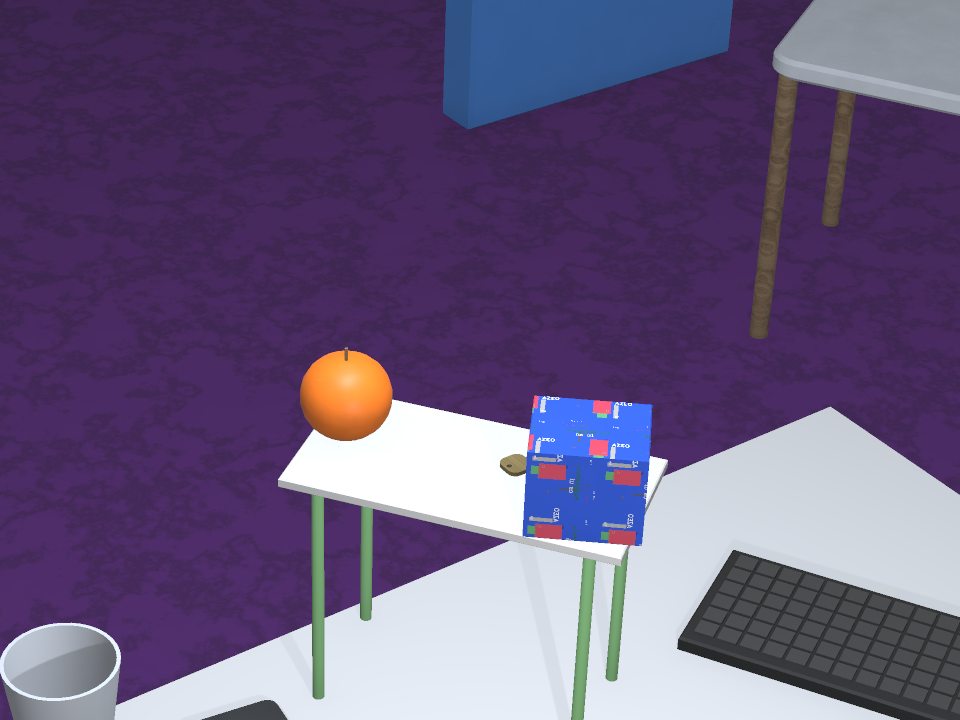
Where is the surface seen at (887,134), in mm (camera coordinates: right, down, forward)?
(712, -394, 4056)

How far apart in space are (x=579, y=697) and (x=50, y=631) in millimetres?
389

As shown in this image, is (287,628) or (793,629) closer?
(793,629)

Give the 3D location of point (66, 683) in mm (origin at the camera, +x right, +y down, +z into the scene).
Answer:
(-306, 239, 1717)

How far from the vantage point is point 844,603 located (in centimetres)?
187.8

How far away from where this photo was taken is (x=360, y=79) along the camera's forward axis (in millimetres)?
4166

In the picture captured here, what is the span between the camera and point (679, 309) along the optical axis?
11.618 feet

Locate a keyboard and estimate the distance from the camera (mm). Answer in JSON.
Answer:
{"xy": [829, 639], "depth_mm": 1839}

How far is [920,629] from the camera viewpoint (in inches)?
72.99

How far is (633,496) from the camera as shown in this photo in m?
1.595

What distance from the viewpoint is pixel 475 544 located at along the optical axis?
9.945ft

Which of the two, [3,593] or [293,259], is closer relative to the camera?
[3,593]

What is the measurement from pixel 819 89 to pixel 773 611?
2459 millimetres

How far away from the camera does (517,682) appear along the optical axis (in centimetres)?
180.9

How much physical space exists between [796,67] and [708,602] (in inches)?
58.90

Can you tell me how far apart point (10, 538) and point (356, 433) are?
1.428m

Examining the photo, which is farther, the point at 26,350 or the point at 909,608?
the point at 26,350

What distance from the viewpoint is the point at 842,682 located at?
1.801m
